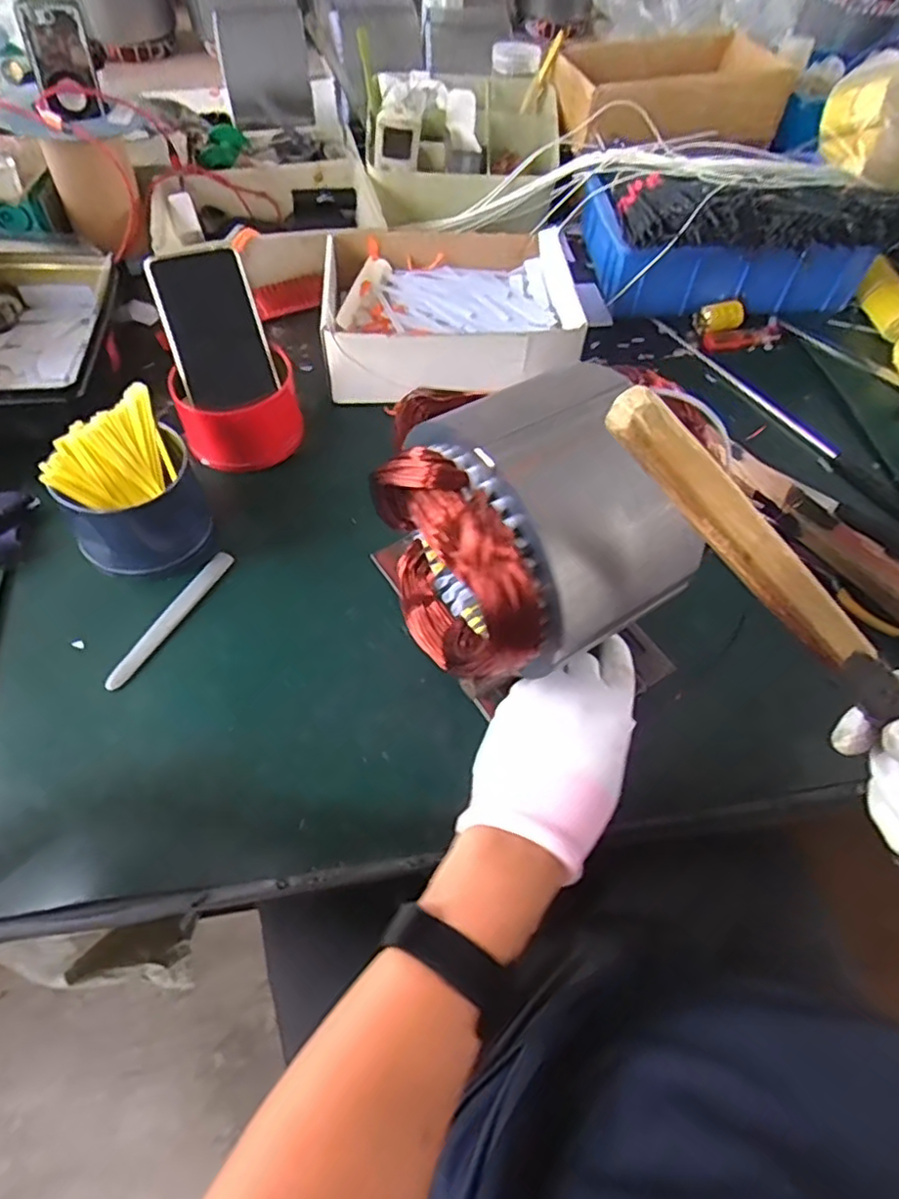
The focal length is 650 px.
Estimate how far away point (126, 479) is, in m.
0.451
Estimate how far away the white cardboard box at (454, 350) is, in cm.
64.7
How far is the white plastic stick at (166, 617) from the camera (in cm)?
48.4
